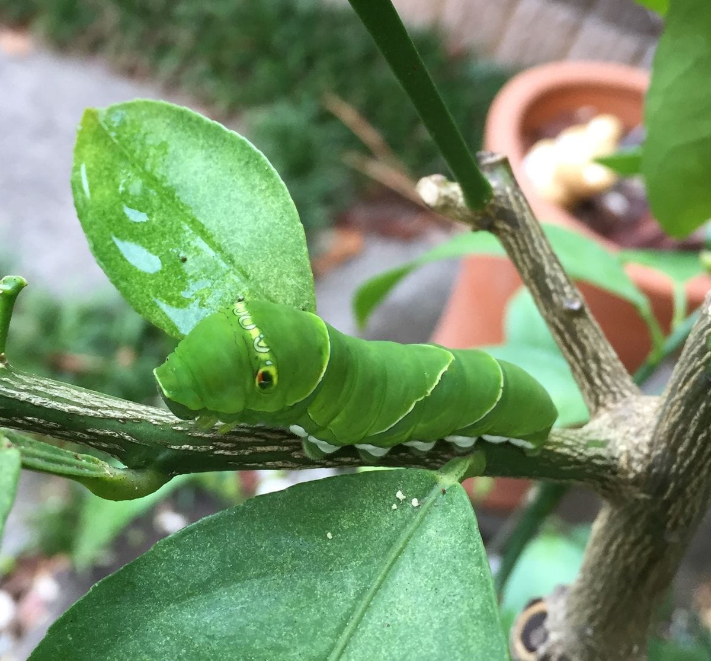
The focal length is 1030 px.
Prompt: Give me the depth of the brown woody branch at (539, 278).
Response: 11.6 cm.

Prompt: Is pixel (214, 416) set back farther from the camera than the glossy green leaf at (564, 246)? Reply YES or NO.
Response: NO.

Prompt: camera to pixel (165, 314) distance pls
Response: 10.2 cm.

Prompt: Please tell me the depth of pixel (620, 433) as seen from the camera.
Response: 11.0 cm.

Prompt: Estimate the distance from the camera to pixel (255, 237).
Response: 10.5 cm.

